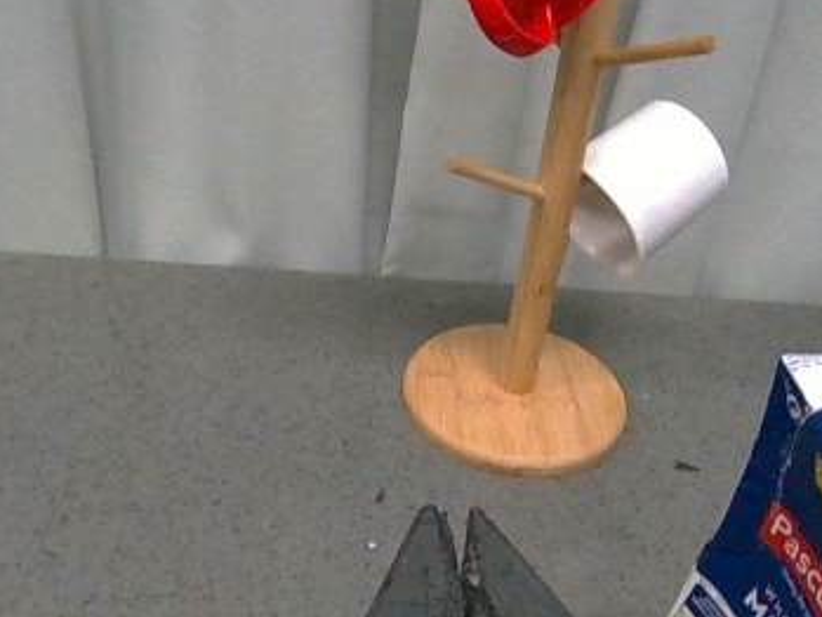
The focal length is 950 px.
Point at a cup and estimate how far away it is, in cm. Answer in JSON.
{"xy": [653, 168], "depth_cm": 46.6}
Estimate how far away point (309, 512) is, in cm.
47.6
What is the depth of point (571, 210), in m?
0.48
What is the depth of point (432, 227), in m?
0.64
